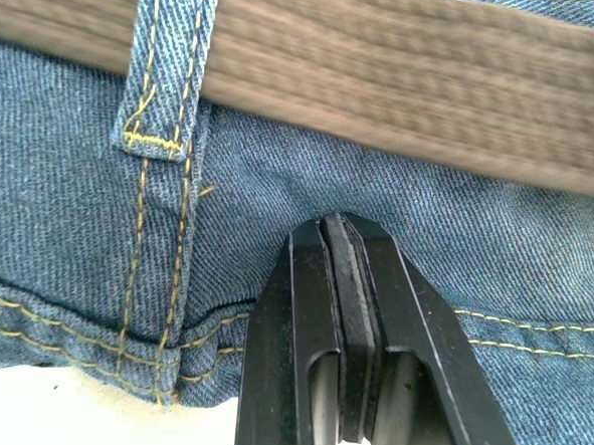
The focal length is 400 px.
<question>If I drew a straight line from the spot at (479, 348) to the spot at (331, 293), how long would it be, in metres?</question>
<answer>Just about 0.05 m.</answer>
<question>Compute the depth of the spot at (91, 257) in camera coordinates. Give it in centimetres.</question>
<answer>Roughly 8 cm from the viewpoint.</answer>
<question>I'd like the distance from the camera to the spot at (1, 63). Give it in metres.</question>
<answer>The spot at (1, 63) sits about 0.08 m away.</answer>
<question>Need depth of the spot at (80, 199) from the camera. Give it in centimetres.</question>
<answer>8 cm, roughly.</answer>
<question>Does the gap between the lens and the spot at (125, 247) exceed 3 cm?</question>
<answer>Yes.</answer>
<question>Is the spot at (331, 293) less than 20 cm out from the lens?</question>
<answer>Yes.</answer>
